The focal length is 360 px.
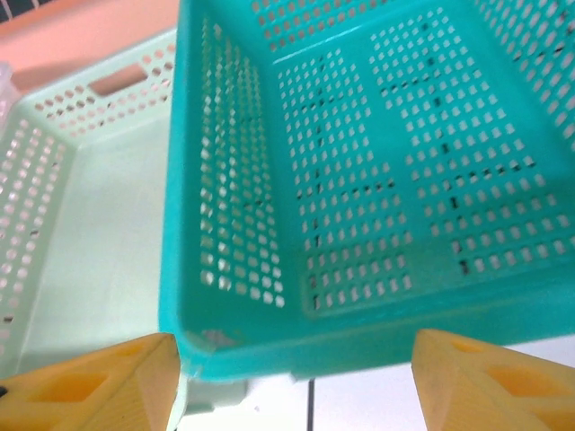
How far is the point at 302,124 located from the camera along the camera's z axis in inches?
12.81

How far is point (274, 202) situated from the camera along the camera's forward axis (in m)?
0.29

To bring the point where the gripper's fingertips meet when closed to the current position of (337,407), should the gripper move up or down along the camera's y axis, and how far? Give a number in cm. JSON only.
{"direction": "down", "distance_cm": 8.1}

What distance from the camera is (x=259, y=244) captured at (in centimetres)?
24.4

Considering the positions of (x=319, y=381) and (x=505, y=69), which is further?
(x=505, y=69)

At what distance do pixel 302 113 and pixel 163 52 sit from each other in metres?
0.15

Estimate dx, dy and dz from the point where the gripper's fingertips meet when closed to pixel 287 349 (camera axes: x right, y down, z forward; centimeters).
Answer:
(-0.2, 1.6, 4.4)

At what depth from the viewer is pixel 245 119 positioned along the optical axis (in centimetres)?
29.5

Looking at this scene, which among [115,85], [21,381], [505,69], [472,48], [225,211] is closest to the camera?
[21,381]

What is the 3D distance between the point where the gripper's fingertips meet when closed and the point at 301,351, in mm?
45

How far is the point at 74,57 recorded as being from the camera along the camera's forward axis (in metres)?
0.47

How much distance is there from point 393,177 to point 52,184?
376mm

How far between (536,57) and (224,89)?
224 millimetres

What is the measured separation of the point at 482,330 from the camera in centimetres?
11.7

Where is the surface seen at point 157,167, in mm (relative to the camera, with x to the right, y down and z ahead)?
(-138, -55, 376)

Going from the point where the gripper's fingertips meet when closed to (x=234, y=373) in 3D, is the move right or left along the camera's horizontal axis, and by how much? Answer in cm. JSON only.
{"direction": "left", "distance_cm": 2.3}

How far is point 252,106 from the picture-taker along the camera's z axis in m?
0.32

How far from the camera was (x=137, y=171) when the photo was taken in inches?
15.17

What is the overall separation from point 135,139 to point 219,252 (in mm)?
276

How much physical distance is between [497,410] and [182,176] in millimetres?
181

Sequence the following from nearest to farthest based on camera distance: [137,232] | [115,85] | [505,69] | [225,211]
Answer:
[225,211] → [505,69] → [137,232] → [115,85]

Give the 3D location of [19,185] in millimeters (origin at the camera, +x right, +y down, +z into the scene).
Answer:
(-282, -36, 370)

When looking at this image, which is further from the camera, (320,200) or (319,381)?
(320,200)

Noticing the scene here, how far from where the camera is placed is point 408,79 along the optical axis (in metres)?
0.30

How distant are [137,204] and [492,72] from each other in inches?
13.39

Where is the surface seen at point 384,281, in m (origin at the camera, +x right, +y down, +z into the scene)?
(0.065, 0.042, 0.238)

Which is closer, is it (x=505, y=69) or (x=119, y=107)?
(x=505, y=69)
